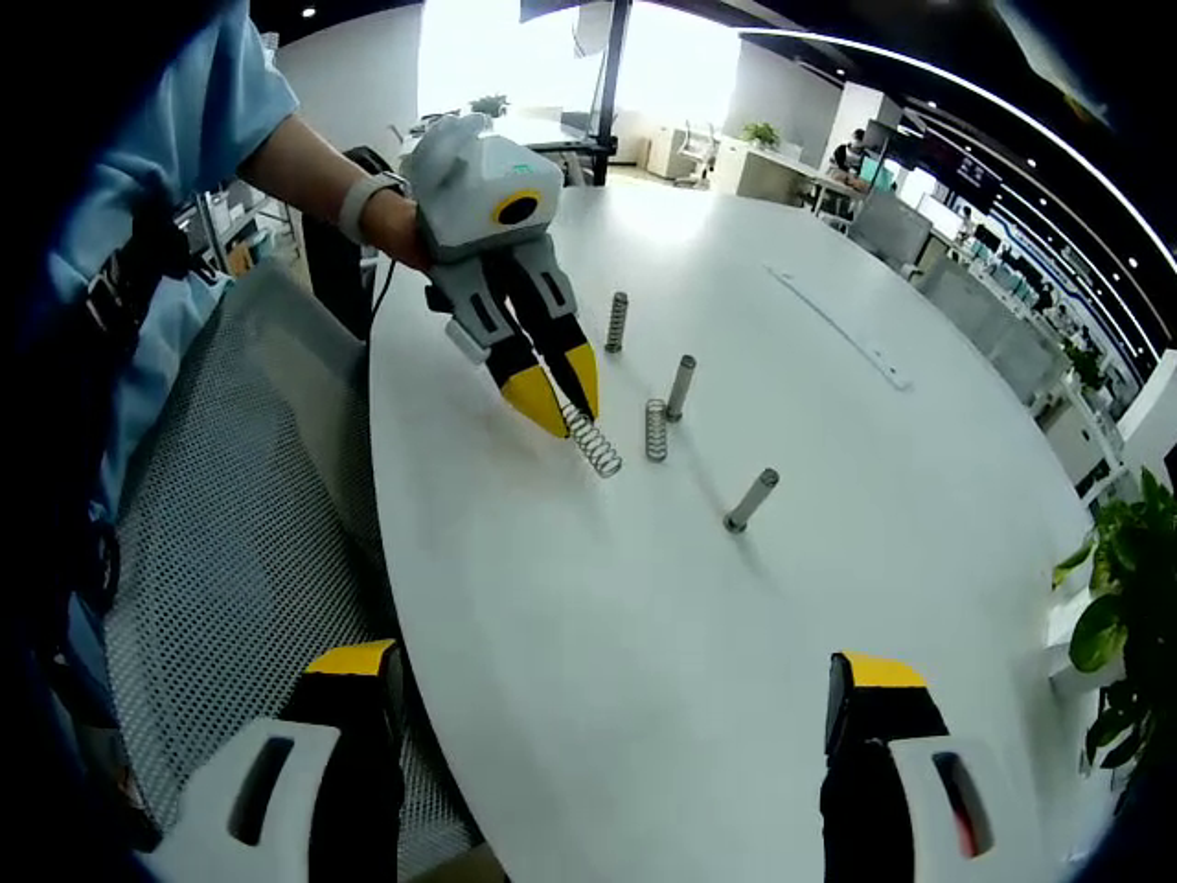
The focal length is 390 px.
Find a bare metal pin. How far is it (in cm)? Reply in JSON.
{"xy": [738, 519], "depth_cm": 25.0}
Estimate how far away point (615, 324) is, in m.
0.328
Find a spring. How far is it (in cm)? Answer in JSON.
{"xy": [591, 440], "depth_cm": 23.4}
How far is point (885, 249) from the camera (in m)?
1.620
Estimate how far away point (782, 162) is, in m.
2.454
